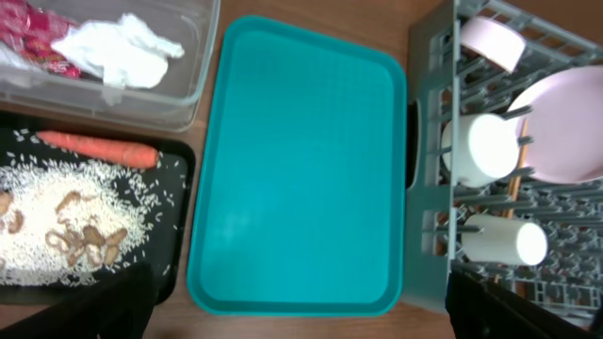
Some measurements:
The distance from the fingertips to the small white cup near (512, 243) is 425mm.
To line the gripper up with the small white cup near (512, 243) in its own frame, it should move 281mm right and 195mm down.
